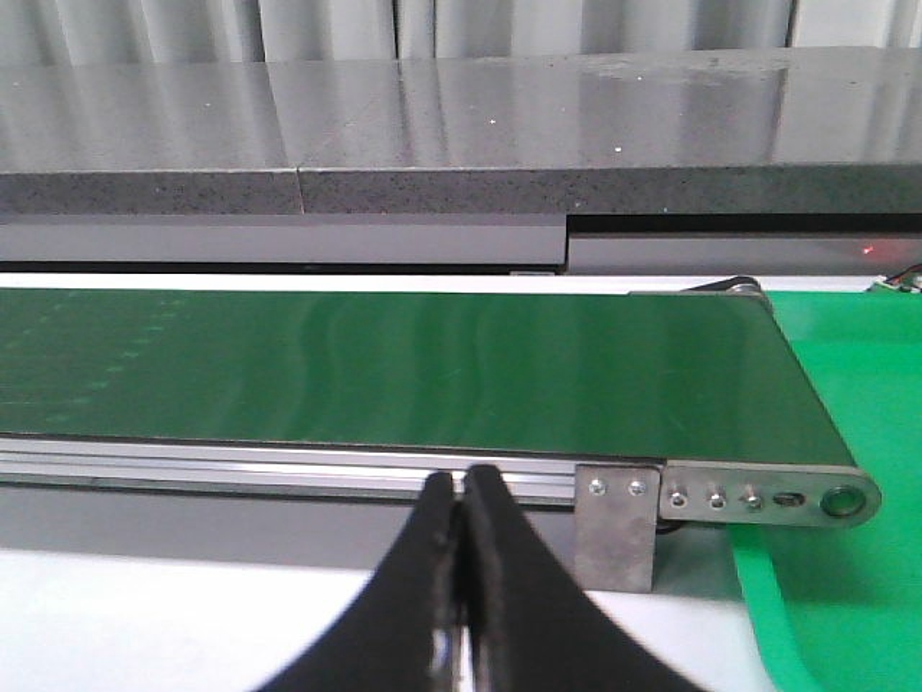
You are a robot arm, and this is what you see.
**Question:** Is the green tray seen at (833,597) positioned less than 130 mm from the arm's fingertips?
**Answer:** No.

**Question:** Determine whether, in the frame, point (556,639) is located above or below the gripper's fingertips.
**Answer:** Below.

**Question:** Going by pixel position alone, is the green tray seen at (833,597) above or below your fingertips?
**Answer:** Below.

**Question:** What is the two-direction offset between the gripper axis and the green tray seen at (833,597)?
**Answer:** Right: 156 mm, down: 143 mm.

